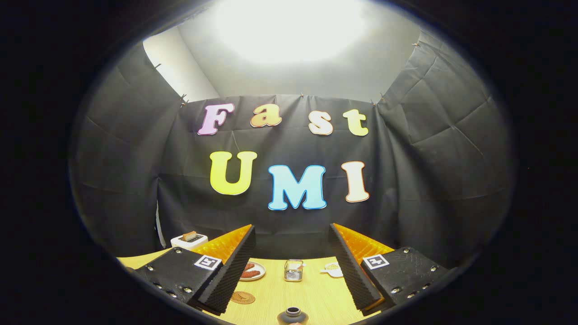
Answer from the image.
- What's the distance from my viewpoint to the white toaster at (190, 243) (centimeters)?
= 45.2
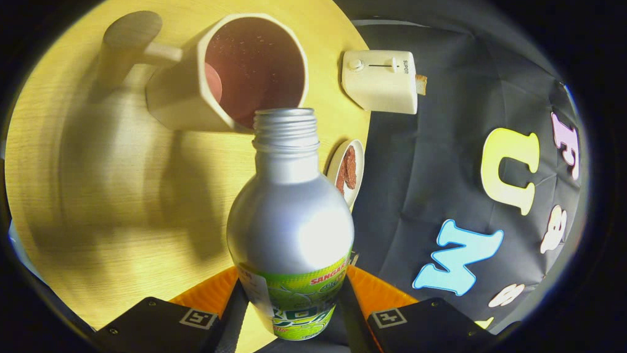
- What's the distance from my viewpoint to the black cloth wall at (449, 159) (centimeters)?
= 59.5
